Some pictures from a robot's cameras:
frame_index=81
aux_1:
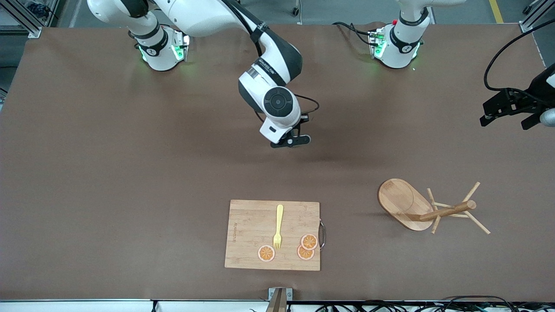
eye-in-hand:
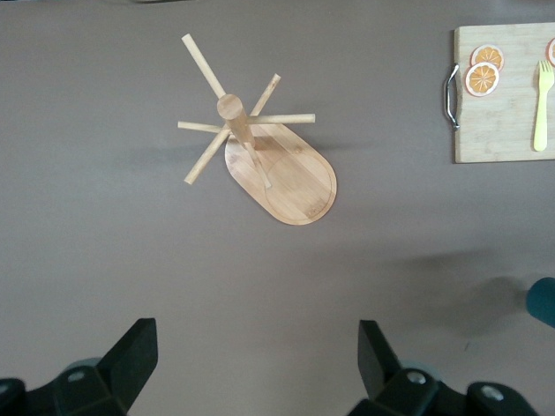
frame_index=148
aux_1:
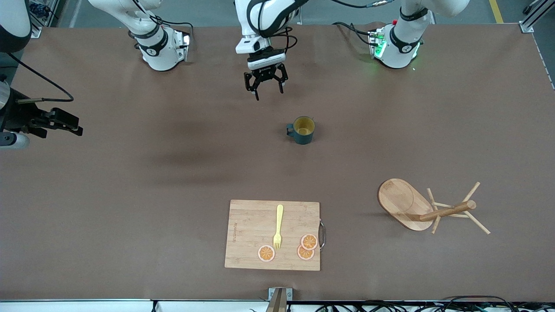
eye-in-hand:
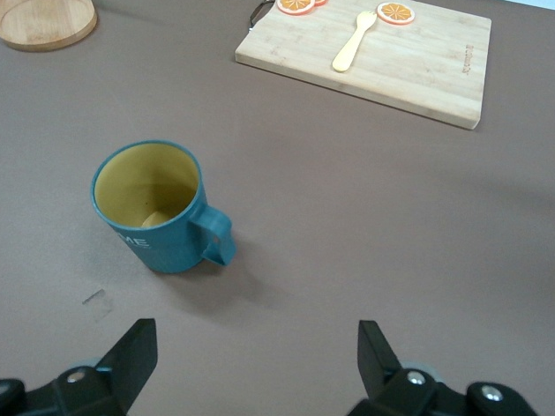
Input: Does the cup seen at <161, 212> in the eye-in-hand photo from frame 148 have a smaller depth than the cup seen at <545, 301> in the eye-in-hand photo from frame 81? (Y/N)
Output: Y.
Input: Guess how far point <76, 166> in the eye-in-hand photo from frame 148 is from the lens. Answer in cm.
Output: 38.3 cm.
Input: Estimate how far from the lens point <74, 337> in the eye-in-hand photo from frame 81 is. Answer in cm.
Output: 63.1 cm.
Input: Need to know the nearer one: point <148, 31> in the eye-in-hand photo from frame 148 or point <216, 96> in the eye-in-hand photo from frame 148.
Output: Point <216, 96> in the eye-in-hand photo from frame 148.
